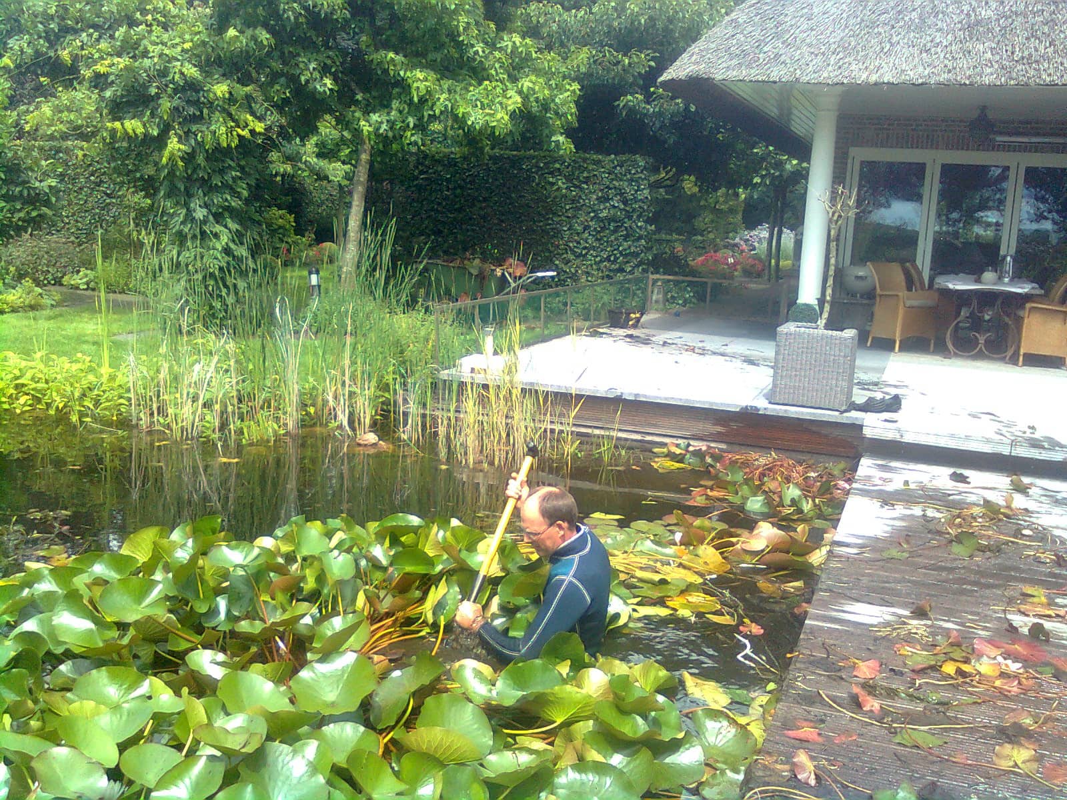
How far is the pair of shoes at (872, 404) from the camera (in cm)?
645.7
